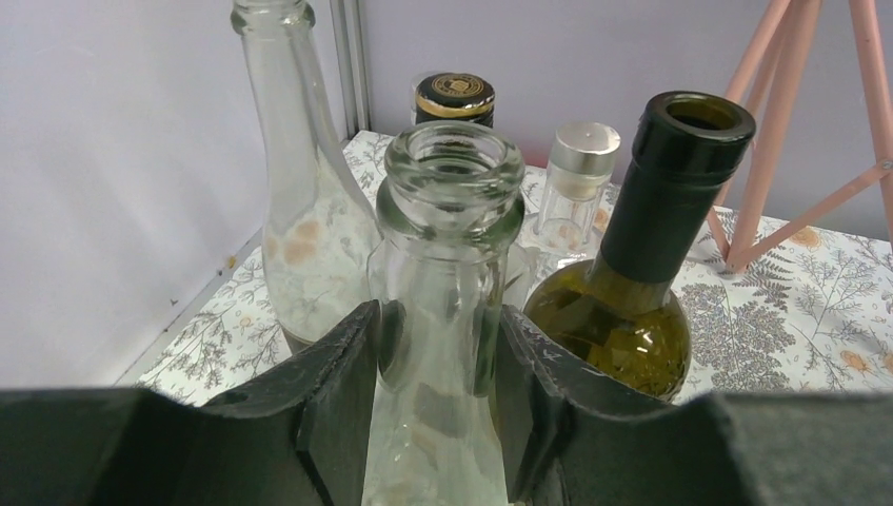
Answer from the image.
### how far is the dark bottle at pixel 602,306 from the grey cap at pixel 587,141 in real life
3.4 inches

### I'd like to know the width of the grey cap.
1.2 inches

